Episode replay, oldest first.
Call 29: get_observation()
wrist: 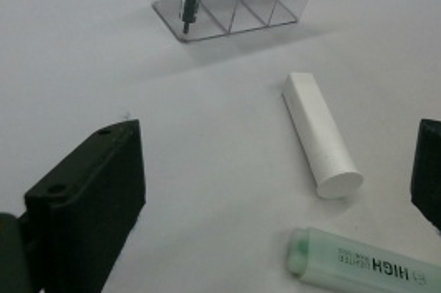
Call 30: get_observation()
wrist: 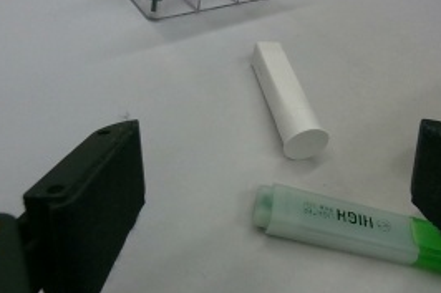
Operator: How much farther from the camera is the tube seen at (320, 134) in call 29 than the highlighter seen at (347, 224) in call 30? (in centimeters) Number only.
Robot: 4.0
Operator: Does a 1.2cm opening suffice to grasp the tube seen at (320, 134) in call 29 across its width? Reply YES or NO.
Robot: NO
